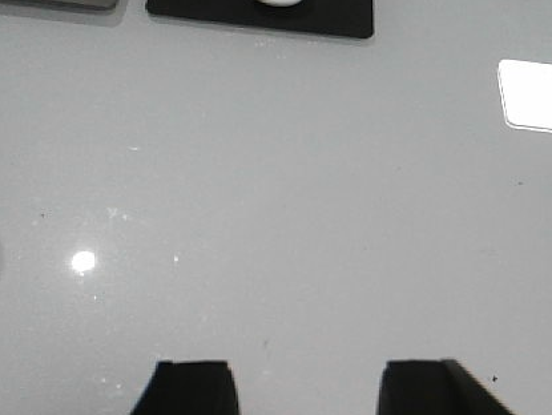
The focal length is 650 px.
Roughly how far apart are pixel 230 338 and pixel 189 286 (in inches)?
1.85

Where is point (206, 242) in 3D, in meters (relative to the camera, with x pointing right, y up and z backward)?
(-0.049, -0.025, -0.462)

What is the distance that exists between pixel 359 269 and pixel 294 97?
17.1 centimetres

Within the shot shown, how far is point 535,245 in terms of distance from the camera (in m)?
0.483

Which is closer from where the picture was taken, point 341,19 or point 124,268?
point 124,268

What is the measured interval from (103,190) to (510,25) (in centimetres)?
41.4

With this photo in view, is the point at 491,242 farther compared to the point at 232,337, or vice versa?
the point at 491,242

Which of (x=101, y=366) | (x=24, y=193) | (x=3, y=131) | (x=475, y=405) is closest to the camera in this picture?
(x=475, y=405)

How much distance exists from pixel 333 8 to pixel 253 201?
239 millimetres

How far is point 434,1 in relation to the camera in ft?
2.117

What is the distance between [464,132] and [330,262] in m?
0.178

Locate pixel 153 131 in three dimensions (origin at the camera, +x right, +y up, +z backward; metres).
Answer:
(-0.096, 0.060, -0.520)

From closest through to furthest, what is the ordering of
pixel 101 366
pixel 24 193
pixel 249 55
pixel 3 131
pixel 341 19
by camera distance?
pixel 101 366 < pixel 24 193 < pixel 3 131 < pixel 249 55 < pixel 341 19

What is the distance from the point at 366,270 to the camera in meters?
0.459

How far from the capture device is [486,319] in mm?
444

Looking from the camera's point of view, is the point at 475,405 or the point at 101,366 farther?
the point at 101,366

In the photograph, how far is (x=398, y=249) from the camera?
47.2 centimetres

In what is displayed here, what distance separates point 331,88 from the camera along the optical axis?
1.850ft

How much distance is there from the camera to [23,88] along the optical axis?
534 mm

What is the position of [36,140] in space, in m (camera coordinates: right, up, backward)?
(-0.181, 0.050, -0.504)

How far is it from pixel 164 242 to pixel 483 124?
286 millimetres

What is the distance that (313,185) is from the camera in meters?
0.500

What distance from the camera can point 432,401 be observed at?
0.326ft
